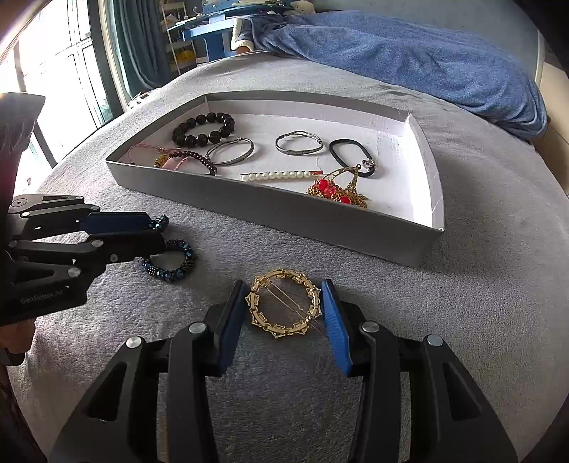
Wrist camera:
**Can you tell how far the tray seen at (320, 221) is from the camera?**
11.8 centimetres.

**Give an estimate of the distance between the spot at (147, 308) and the round gold brooch seen at (283, 307).**
Just about 8.2 centimetres.

**how about the round gold brooch seen at (283, 307), is it farther than 20 centimetres from the camera**
no

**How far from the camera would you say the spot at (258, 388) is?**
It's about 8.3 centimetres away.

**Is the spot at (344, 307) less than 4 centimetres away from where the picture was taken?**
no

**delta depth the spot at (243, 129) vs the spot at (450, 304)?**
13.9 centimetres more distance.

